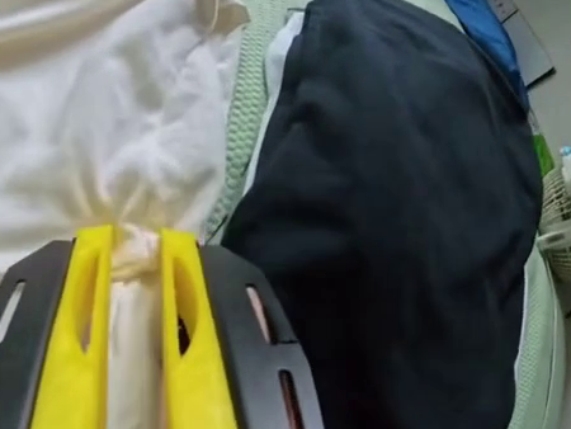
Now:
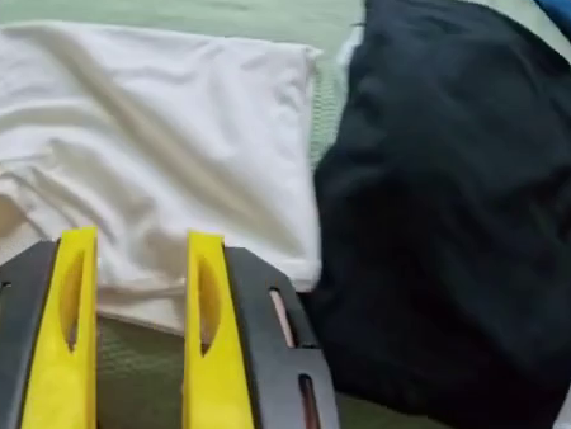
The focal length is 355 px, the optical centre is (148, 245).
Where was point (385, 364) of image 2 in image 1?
out of view
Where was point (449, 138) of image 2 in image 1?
[419, 195]
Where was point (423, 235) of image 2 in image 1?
[375, 334]
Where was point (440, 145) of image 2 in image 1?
[411, 204]
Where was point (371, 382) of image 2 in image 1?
out of view
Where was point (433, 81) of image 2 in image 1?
[402, 108]
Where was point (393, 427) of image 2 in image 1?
out of view
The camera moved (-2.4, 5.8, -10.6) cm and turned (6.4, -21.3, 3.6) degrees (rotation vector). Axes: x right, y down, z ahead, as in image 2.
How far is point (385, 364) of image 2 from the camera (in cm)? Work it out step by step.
In image 1: out of view, so can't triangulate
Depth ≈ 20.3 cm
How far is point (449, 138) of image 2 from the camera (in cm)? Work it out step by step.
In image 1: (419, 195)
Lens distortion: too large to triangulate
Depth ≈ 21.3 cm
